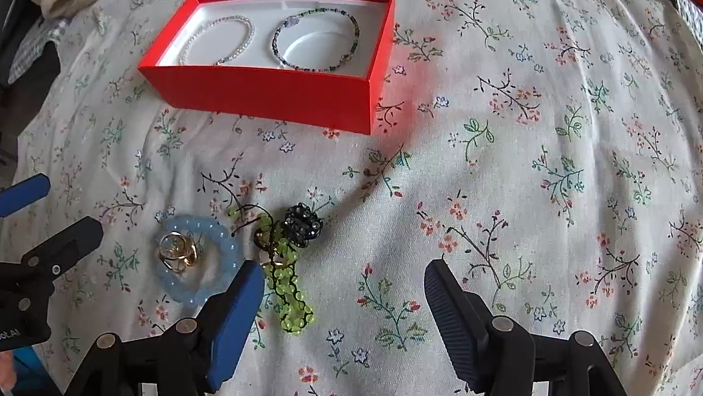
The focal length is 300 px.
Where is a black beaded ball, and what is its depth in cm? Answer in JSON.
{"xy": [302, 225], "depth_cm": 17.4}
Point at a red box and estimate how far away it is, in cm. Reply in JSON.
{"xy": [326, 100], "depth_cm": 17.3}
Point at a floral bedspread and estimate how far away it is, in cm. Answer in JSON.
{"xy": [554, 146], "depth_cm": 17.6}
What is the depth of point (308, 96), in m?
0.174
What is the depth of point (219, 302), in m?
0.086
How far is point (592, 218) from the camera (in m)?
0.156
